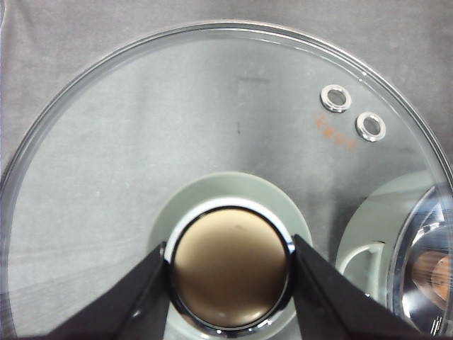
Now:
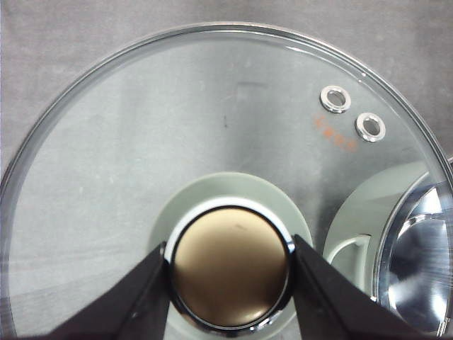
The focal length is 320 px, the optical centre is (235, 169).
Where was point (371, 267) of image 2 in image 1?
[385, 275]
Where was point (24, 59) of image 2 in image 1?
[45, 67]
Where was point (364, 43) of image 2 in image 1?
[377, 50]
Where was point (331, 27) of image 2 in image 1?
[344, 35]
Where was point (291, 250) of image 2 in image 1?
on the gripper
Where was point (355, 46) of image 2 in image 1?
[368, 53]
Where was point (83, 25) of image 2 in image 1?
[101, 34]
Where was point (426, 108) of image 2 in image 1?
[440, 115]
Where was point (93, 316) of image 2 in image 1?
on the gripper
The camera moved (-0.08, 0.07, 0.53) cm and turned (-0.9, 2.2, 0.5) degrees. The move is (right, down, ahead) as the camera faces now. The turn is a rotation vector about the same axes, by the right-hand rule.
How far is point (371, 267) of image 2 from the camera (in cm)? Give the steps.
Same point in image 1: (385, 275)
Lens distortion: small
With the camera's turn undone = (385, 275) rotated by (0.9, -2.2, -0.5) degrees = (370, 266)
Disparity in x = 370 - 371 = -1 px, too small to triangulate
Depth ≈ 28.9 cm
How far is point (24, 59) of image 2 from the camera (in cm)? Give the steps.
Same point in image 1: (45, 67)
Lens distortion: small
With the camera's turn undone = (45, 67) rotated by (0.9, -2.2, -0.5) degrees = (26, 61)
Disparity in x = 26 - 24 = 2 px, too small to triangulate
Depth ≈ 41.1 cm
